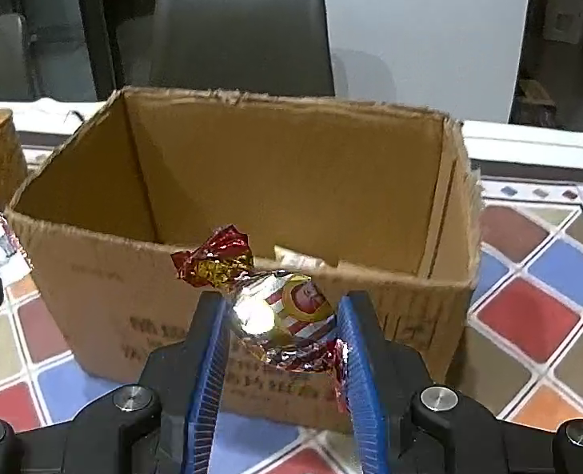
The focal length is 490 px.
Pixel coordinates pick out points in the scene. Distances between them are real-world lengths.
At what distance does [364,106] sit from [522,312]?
0.21m

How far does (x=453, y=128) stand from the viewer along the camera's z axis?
282 mm

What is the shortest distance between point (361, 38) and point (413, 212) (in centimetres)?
108.2

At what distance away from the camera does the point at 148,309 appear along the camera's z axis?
0.24 meters

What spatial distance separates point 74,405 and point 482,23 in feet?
4.30

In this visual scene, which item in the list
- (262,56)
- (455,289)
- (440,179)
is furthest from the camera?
(262,56)

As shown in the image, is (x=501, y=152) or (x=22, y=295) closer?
(x=22, y=295)

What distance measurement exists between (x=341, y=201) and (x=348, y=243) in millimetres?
39

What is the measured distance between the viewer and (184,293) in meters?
0.22

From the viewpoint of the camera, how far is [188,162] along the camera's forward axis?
1.170 feet

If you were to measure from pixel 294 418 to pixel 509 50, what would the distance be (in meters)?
1.28

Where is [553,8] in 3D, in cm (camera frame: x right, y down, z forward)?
(181.5, -150.2, 277.1)

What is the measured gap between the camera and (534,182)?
0.49m

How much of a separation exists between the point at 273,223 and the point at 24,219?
7.75 inches

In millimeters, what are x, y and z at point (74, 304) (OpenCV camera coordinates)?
(-121, 41, 258)

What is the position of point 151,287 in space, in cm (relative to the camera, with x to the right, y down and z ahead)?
(-6.6, 2.5, 22.6)

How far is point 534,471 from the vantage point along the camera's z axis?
0.07 metres

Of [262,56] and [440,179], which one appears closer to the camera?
[440,179]

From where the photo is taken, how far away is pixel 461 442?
0.238 feet

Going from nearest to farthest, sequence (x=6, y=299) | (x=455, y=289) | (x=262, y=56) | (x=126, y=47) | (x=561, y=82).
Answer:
(x=455, y=289), (x=6, y=299), (x=262, y=56), (x=561, y=82), (x=126, y=47)

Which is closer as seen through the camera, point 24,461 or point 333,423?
point 24,461

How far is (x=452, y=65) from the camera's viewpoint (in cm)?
128.9

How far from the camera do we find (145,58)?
269.0 cm
